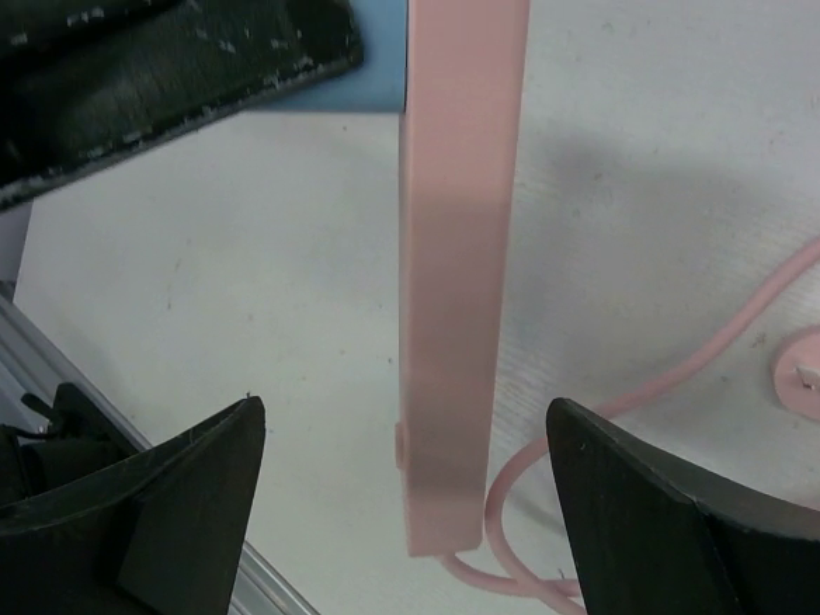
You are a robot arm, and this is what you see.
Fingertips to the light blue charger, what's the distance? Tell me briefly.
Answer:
About 8.0 cm straight-line.
